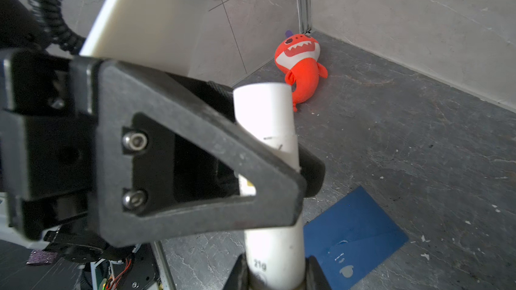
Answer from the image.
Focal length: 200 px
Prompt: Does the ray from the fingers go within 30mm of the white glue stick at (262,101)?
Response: No.

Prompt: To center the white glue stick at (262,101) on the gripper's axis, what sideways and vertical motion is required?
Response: 5mm to the left; 69mm up.

